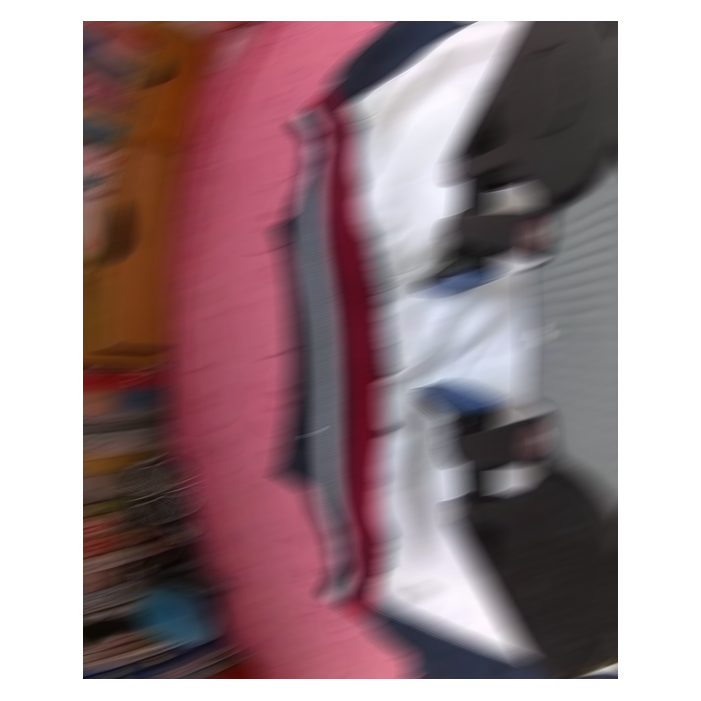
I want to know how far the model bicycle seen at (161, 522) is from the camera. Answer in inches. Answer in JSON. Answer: {"result_in": 10.9}
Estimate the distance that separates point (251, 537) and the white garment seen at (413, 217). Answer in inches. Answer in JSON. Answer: {"result_in": 10.6}
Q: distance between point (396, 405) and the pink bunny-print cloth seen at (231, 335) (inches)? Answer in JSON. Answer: {"result_in": 6.5}
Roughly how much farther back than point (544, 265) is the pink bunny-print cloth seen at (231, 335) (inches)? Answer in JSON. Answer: {"result_in": 8.3}
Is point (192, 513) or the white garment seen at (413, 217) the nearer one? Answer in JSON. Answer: {"result": "white garment seen at (413, 217)"}
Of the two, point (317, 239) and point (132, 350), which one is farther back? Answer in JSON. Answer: {"result": "point (132, 350)"}
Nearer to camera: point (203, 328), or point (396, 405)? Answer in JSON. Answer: {"result": "point (396, 405)"}
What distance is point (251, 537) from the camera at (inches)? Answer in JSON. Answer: {"result_in": 10.1}
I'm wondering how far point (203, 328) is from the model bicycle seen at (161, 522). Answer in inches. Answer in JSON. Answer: {"result_in": 7.8}
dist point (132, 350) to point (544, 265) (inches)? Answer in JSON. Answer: {"result_in": 13.1}
